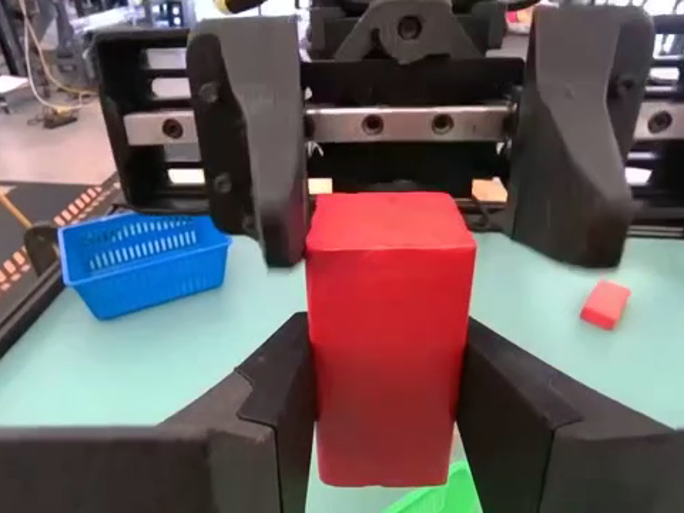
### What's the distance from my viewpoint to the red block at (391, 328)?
The red block at (391, 328) has a depth from the camera of 89 mm.

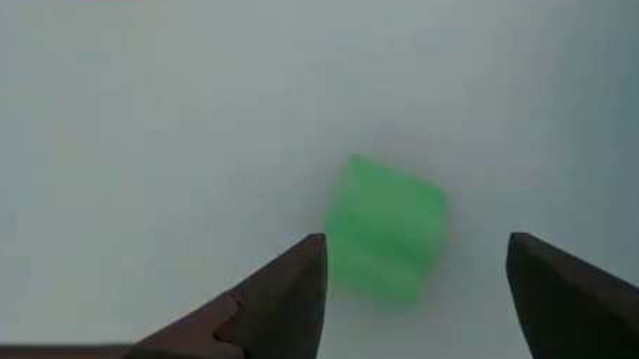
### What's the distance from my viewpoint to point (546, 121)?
Point (546, 121) has a depth from the camera of 139 mm.

